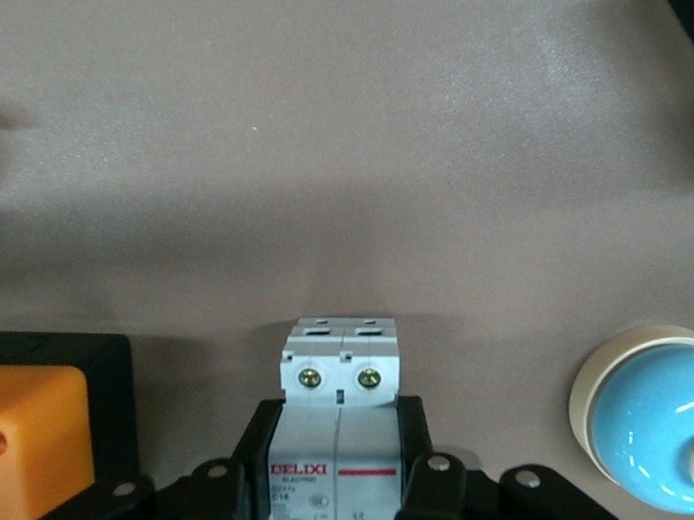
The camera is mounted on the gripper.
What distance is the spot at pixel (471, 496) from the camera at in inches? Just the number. 4
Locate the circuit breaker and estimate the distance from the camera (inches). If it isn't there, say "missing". (340, 429), 6 in
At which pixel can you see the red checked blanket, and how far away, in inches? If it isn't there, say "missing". missing
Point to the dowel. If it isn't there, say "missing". missing
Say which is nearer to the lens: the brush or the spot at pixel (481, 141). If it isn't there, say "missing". missing
